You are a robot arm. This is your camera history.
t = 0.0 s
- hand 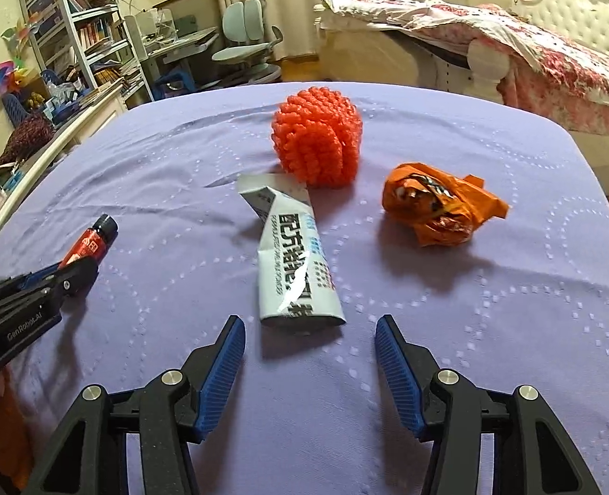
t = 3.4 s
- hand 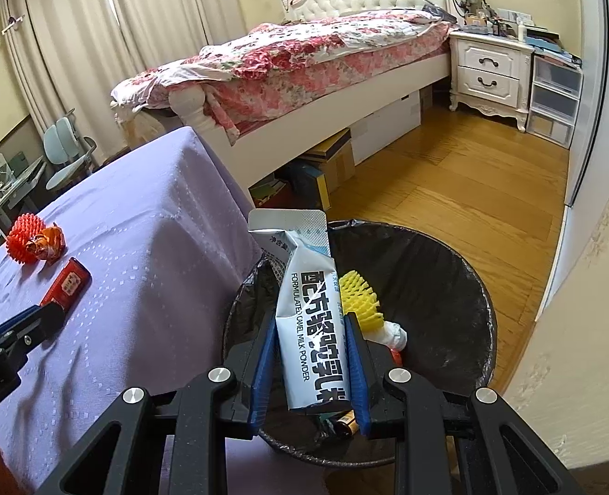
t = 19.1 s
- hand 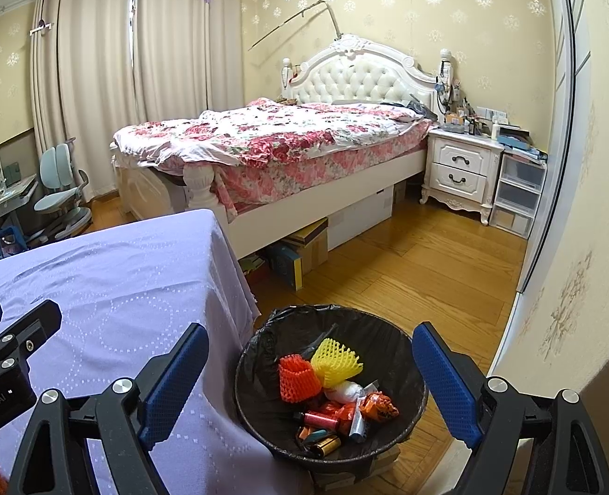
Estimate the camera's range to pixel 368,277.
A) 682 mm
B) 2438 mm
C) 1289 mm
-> C) 1289 mm
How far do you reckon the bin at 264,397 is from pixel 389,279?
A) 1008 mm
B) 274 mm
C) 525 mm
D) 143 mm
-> A) 1008 mm
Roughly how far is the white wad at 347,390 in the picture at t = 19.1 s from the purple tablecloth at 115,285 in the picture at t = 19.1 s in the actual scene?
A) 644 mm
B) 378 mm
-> B) 378 mm
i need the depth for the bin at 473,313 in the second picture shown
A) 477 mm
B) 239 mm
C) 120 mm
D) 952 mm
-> B) 239 mm
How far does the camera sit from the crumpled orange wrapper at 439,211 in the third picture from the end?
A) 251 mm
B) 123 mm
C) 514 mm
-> B) 123 mm
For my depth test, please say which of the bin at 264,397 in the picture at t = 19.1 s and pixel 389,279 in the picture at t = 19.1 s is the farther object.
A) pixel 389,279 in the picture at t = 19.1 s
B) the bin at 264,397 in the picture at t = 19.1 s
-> A) pixel 389,279 in the picture at t = 19.1 s
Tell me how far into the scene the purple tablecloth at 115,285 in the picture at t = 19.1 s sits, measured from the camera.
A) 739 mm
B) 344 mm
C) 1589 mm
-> B) 344 mm
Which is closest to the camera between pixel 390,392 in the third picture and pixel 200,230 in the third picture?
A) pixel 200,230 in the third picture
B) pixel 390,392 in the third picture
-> B) pixel 390,392 in the third picture
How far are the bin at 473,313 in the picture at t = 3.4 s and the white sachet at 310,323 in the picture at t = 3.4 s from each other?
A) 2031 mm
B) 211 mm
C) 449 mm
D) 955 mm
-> B) 211 mm
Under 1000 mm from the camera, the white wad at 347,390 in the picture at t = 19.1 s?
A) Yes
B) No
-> A) Yes
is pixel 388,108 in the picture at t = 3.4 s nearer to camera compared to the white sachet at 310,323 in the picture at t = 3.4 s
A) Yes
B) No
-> B) No
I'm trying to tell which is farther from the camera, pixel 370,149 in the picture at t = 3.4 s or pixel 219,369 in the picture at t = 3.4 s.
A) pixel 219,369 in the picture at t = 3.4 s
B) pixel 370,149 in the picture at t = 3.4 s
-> B) pixel 370,149 in the picture at t = 3.4 s
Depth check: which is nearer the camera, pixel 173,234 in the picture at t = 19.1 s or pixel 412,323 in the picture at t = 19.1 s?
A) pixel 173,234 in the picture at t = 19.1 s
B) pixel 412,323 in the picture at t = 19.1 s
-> A) pixel 173,234 in the picture at t = 19.1 s
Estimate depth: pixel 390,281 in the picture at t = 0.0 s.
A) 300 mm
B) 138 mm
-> B) 138 mm
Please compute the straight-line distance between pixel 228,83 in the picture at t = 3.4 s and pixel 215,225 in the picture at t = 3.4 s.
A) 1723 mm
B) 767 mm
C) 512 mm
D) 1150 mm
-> C) 512 mm
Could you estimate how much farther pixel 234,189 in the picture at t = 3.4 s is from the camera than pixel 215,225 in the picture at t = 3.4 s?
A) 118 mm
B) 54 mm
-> A) 118 mm
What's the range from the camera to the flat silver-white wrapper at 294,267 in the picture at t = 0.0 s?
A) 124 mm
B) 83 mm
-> A) 124 mm
